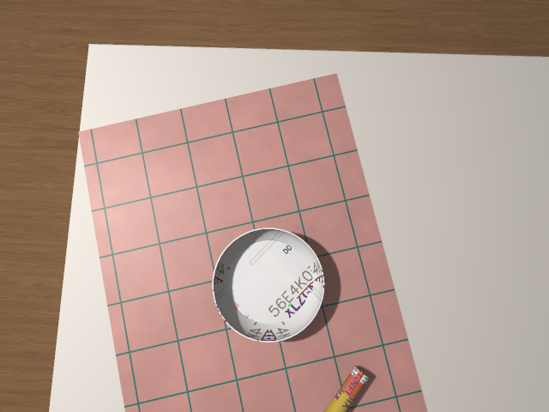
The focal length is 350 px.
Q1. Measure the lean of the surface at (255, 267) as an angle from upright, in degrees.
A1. 90

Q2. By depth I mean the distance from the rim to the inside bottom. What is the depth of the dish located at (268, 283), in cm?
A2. 2.7

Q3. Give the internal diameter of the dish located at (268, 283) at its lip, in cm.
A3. 11.7

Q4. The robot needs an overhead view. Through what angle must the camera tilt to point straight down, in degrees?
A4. 7

